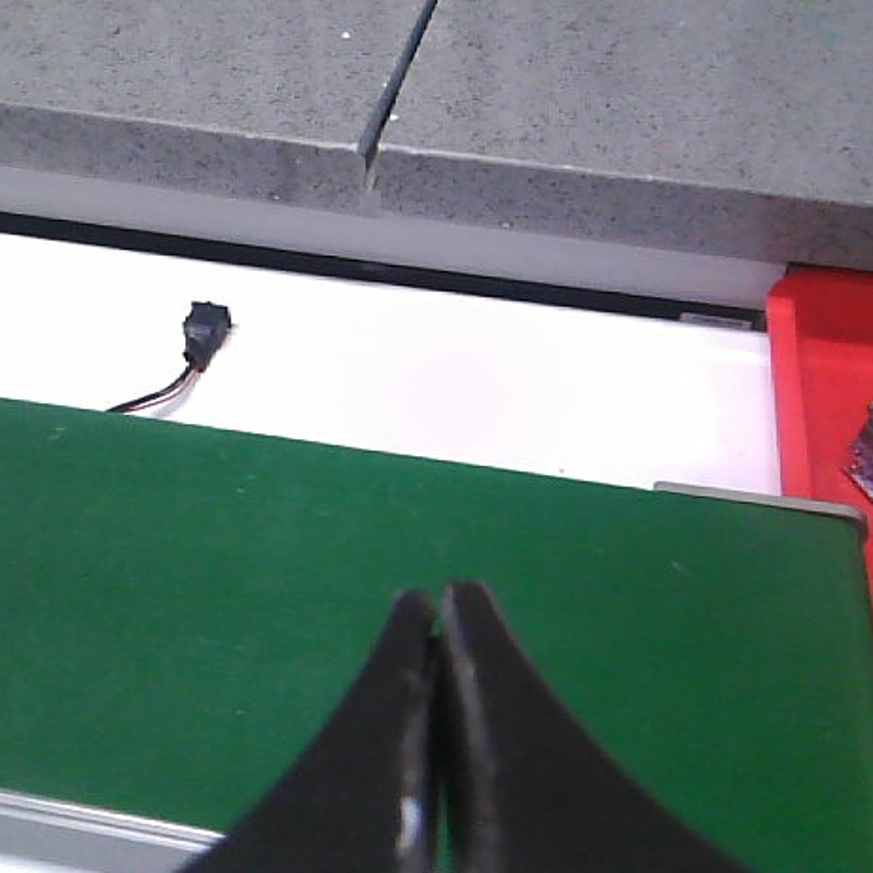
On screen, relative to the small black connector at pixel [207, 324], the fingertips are lower.
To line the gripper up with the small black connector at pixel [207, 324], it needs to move 13 centimetres left.
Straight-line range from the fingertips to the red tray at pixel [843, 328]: 44 centimetres.
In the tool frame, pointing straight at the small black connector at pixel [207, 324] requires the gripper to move down.
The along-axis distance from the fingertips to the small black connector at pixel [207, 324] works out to 38 centimetres.
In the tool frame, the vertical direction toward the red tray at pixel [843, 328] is down.
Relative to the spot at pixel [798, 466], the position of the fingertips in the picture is lower.
